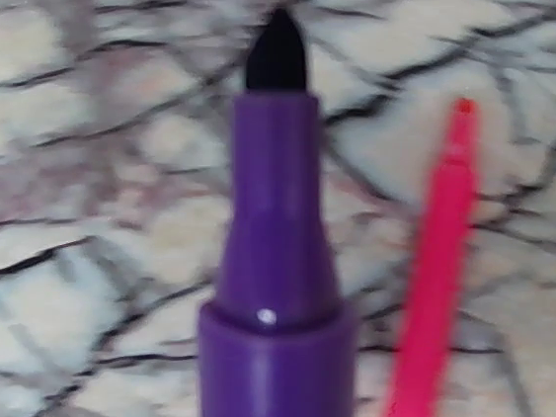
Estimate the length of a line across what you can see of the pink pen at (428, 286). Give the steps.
Physical span ≈ 1.6 cm
Opposite edges: (407, 282), (459, 292)
Span in pixels = √((459 − 407)² + (292 − 282)²) = 53 px
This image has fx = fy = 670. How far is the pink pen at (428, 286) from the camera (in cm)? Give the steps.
Depth = focal length × physical span / span in pixels = 670 × 1.6 / 53 = 20.2 cm
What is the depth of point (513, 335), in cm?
19.5
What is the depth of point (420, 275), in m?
0.20
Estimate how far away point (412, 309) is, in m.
0.19
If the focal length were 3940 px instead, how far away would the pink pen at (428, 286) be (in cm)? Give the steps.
Depth = focal length × physical span / span in pixels = 3940 × 1.6 / 53 = 118.9 cm
